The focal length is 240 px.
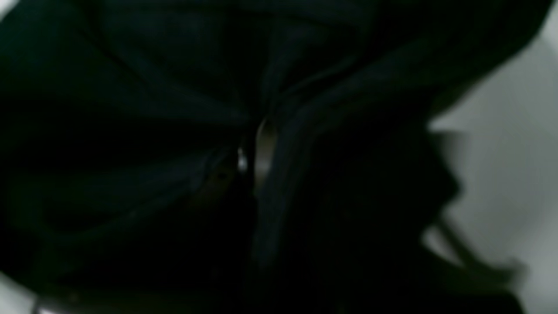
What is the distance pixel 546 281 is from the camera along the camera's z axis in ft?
0.358
